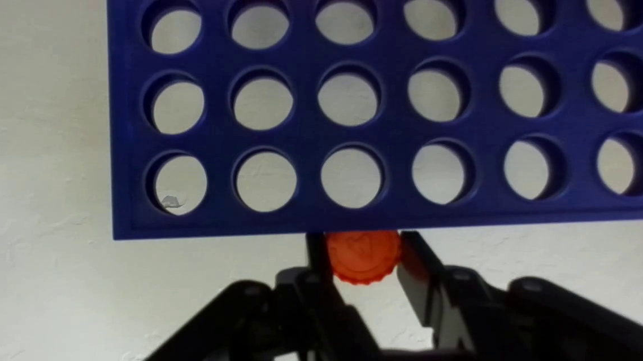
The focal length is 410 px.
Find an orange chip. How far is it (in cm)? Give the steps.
Pixel: (364, 260)
Endpoints: (362, 232), (364, 283)
Apparent span = √((364 − 362)² + (283 − 232)²) = 51 px
Actual span ≈ 2.0 cm
Distance = focal length × actual span / apparent span = 410 × 2.0 / 51 = 16.1 cm
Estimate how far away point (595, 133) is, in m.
0.156
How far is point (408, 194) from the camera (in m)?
0.156
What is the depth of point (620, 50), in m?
0.156
